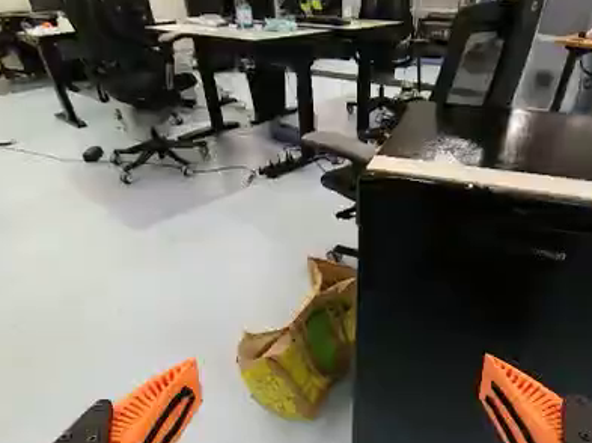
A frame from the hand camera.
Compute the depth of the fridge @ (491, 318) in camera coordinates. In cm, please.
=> Approx. 47.7 cm
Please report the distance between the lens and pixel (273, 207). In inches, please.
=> Approx. 84.9 in
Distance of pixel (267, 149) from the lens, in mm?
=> Approx. 2979 mm
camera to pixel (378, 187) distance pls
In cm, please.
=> Approx. 47.4 cm
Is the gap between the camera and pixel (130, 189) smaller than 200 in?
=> Yes
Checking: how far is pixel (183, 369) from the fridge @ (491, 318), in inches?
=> Approx. 18.3 in
